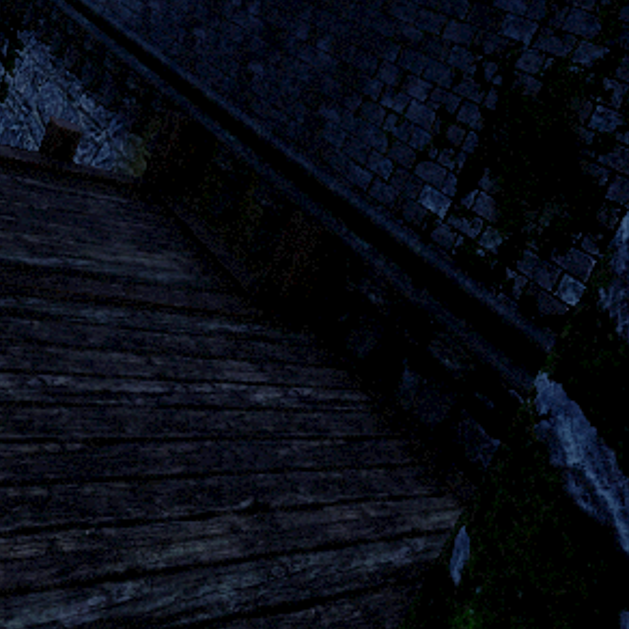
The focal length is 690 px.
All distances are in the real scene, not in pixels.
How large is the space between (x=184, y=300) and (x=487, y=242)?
2793 mm

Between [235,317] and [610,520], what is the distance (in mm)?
4785

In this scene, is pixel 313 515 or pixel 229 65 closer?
pixel 313 515

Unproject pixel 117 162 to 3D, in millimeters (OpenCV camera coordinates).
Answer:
(-2982, -2427, 11029)

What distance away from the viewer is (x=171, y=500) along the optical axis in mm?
4116

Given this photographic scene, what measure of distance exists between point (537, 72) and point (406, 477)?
124 inches

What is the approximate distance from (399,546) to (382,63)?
4003 mm

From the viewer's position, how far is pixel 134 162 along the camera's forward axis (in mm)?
10596

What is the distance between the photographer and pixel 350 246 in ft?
20.5

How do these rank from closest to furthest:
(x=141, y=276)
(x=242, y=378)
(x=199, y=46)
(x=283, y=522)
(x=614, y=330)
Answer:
1. (x=614, y=330)
2. (x=283, y=522)
3. (x=242, y=378)
4. (x=141, y=276)
5. (x=199, y=46)

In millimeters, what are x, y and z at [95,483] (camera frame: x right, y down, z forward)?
(-1117, 857, 4020)

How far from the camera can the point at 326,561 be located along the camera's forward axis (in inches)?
163

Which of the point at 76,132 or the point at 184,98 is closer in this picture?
the point at 76,132

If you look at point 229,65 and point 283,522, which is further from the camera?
point 229,65

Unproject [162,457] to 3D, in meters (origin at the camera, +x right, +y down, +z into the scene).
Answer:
(-0.86, 0.81, 4.40)

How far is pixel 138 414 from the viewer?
4685mm

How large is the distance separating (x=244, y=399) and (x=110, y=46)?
7550mm

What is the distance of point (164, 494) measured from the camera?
4141mm

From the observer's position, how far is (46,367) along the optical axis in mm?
4761

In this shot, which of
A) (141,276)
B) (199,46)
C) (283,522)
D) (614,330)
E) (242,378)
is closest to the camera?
(614,330)

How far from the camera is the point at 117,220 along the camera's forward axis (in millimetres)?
7632

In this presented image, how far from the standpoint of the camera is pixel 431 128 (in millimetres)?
5501

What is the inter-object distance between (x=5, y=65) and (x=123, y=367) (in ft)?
43.6
